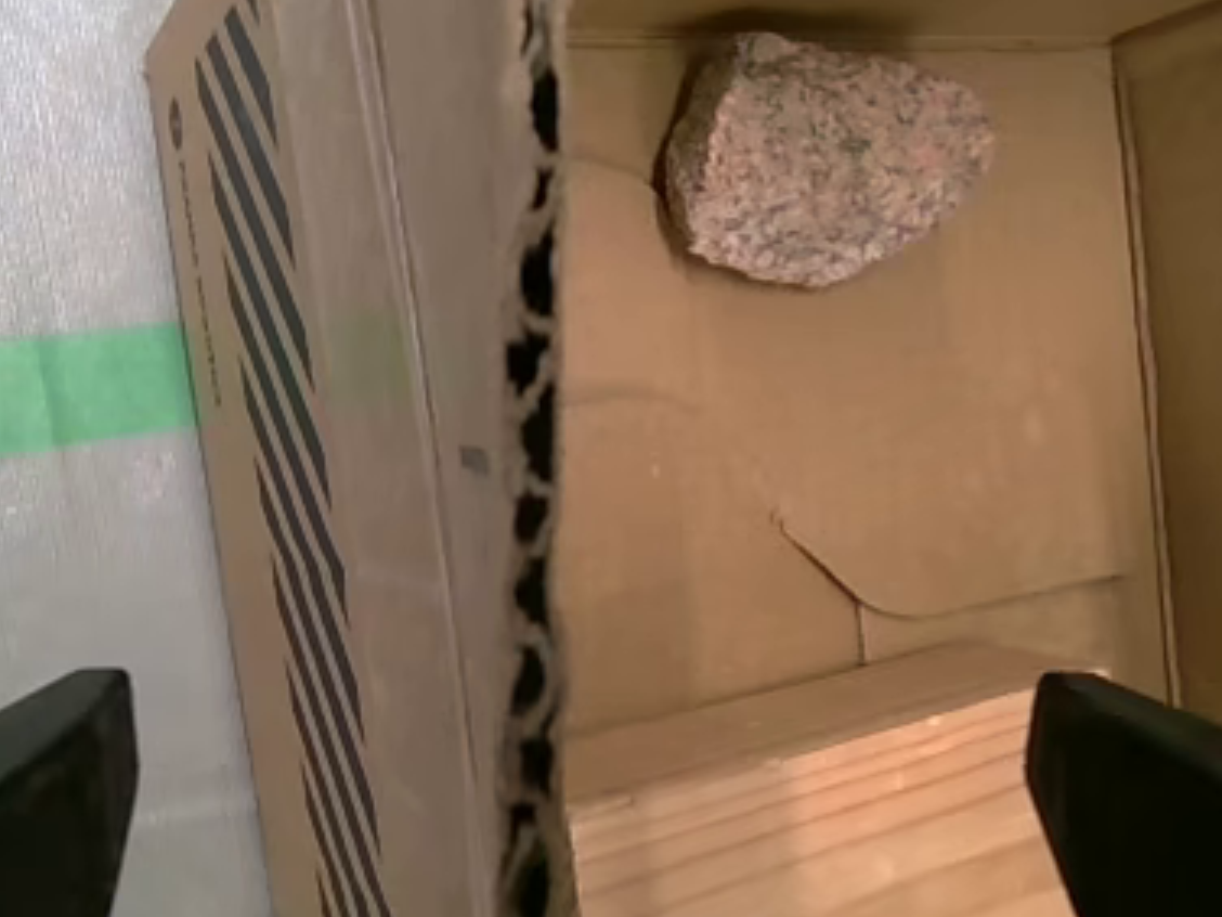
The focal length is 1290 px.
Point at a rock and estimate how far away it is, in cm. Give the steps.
Location: (814, 160)
Endpoints: (800, 285), (849, 53)
Apparent size = sqrt((849 - 800)**2 + (285 - 53)**2) = 237 px
Physical size ~ 4.5 cm
Distance = focal length * physical size / apparent size = 1290 * 4.5 / 237 = 24.5 cm
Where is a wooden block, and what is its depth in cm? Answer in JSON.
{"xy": [814, 876], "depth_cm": 23.2}
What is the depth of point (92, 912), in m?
0.098
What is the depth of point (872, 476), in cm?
28.1
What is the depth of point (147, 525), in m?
0.226
